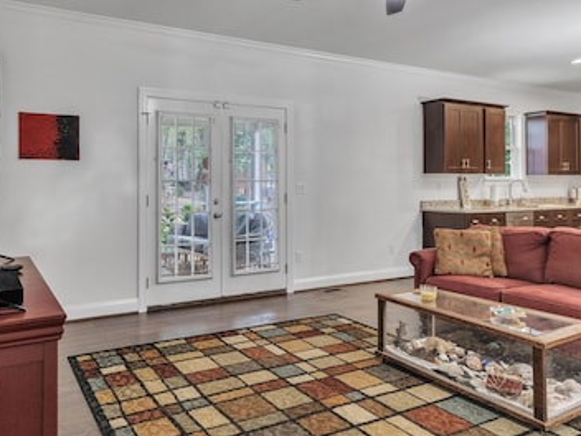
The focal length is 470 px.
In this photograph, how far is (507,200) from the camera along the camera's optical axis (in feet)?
24.5

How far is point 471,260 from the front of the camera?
4084 millimetres

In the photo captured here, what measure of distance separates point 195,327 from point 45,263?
1380mm

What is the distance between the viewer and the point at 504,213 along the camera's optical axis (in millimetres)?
6508

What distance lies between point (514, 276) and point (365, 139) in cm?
240

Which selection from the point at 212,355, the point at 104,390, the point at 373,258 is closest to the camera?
the point at 104,390

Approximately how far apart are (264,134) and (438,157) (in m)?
2.47

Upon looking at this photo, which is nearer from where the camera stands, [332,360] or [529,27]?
[332,360]

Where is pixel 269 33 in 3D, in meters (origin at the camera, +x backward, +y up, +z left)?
(-4.57, 1.85, 0.22)

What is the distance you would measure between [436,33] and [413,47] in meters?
0.46

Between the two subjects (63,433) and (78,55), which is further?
(78,55)

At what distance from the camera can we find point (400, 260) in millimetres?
6358

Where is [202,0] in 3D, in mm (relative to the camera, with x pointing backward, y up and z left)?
(-3595, 1766, 721)

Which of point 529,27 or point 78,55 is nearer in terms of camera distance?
point 78,55

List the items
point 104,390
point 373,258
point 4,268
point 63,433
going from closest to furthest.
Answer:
point 4,268, point 63,433, point 104,390, point 373,258

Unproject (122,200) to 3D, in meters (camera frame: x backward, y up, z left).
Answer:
(-4.08, 0.16, 1.54)

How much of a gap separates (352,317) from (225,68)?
271 centimetres

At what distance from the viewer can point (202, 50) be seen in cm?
448

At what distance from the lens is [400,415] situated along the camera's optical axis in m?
2.66

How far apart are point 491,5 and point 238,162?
2607 mm

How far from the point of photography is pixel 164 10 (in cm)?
375

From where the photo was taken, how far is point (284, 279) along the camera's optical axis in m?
5.24

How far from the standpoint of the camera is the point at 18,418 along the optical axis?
1099mm
